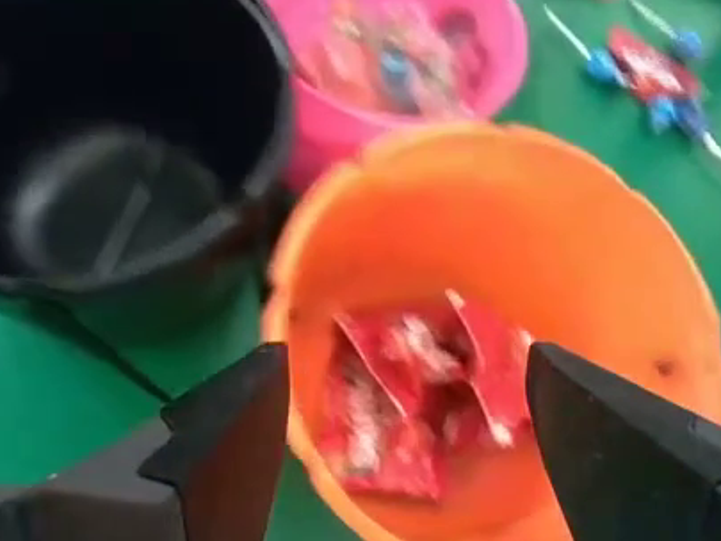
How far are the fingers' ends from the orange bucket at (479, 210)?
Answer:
around 18.0 cm
